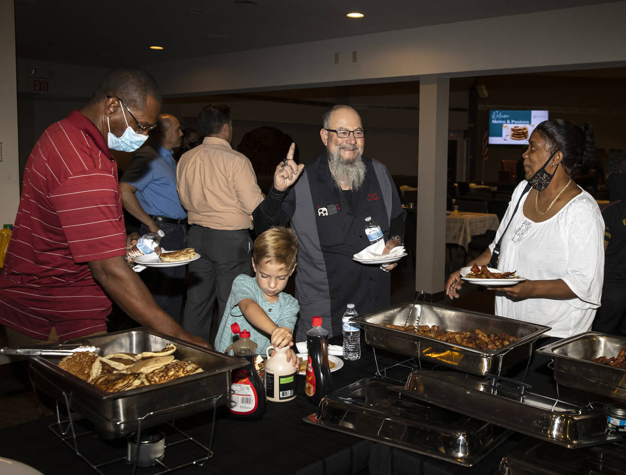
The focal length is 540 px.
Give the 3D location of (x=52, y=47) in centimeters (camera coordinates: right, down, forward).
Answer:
(-349, -254, 727)

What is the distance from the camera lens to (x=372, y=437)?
1.28 m

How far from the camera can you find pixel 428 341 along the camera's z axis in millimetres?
1566

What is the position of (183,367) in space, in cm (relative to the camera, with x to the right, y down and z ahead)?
(-28, 28, 118)

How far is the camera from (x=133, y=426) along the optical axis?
3.30 feet

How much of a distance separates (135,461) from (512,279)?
146 cm

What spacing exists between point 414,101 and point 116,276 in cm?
1420

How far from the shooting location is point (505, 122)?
14.8 metres

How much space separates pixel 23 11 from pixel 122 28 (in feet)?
3.27

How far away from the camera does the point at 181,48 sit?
7.09 meters

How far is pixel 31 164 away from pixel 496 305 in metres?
1.92

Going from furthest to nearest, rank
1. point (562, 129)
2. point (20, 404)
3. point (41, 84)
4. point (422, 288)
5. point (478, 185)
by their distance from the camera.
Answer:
point (478, 185) > point (41, 84) > point (422, 288) > point (20, 404) > point (562, 129)

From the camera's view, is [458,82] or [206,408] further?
[458,82]

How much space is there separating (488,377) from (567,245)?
91 centimetres

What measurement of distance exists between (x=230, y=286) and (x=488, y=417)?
9.04ft

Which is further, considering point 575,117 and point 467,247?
point 575,117

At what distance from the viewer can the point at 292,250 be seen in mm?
2035

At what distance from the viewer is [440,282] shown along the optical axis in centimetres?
617

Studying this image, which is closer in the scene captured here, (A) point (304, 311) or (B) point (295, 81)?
(A) point (304, 311)

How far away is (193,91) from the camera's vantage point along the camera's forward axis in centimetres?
790

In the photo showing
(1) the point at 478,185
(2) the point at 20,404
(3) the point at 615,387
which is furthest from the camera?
(1) the point at 478,185

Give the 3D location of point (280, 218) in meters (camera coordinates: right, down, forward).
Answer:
(-0.15, -0.08, 2.49)

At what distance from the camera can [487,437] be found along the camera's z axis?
1.24m
